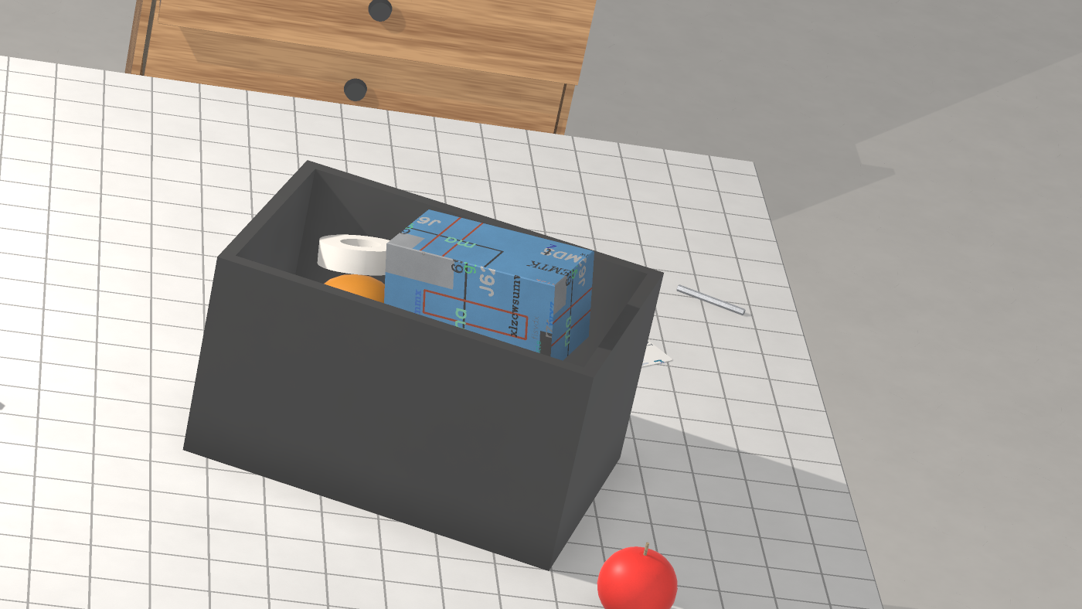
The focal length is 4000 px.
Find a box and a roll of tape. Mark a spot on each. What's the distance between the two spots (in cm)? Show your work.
Box: pixel (492, 282), depth: about 299.8 cm
Roll of tape: pixel (353, 254), depth: about 308.7 cm
Gap in the image plane: about 11.1 cm
Depth gap = 308.7 - 299.8 = 8.9 cm
Distance = sqrt(gap in the image plane^2 + depth gap^2) = sqrt(11.1^2 + 8.9^2) = 14.2 cm
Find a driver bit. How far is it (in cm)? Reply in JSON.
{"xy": [710, 300], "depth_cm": 346.8}
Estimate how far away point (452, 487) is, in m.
3.021
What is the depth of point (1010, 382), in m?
4.932
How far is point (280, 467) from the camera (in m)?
3.058
